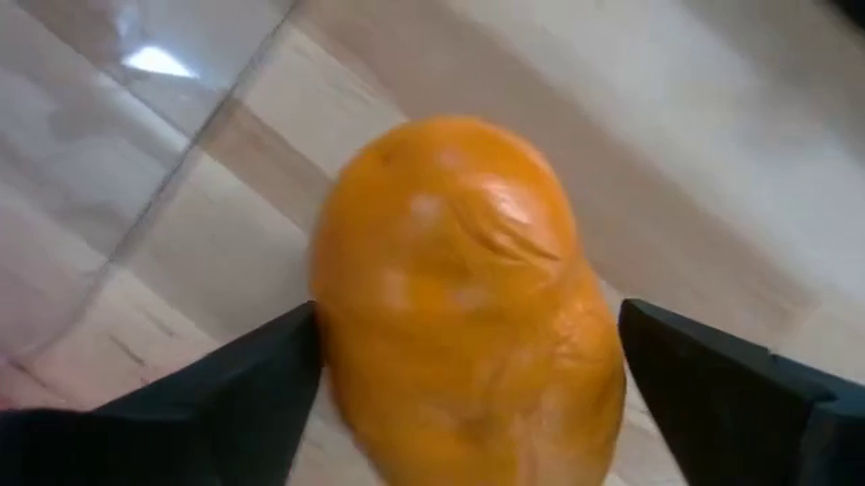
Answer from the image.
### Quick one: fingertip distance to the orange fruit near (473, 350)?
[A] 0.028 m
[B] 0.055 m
A

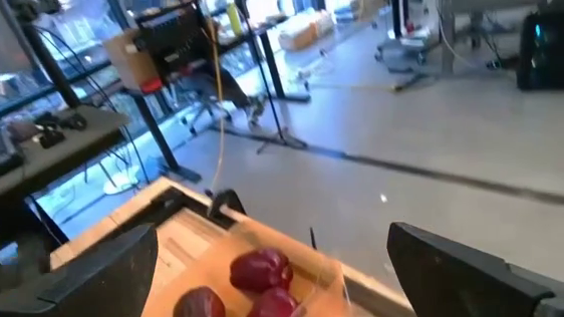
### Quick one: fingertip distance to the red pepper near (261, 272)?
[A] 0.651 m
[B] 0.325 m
B

